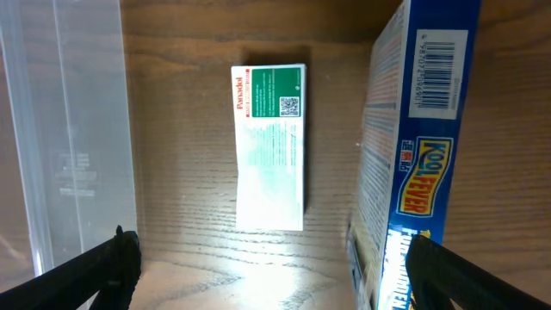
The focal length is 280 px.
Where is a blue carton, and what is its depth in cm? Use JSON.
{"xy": [422, 52], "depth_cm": 10.6}
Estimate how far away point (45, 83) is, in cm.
24.2
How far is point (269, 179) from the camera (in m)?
0.202
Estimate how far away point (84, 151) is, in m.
0.248
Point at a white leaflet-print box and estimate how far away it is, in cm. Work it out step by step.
Position in the image: (269, 86)
Edge pixels: (268, 65), (268, 228)
Size in the image = 228 - 65 = 163 px
Real size ≈ 11.7 cm
Distance from the camera = focal length × real size / size in the image = 280 × 11.7 / 163 = 20.1 cm
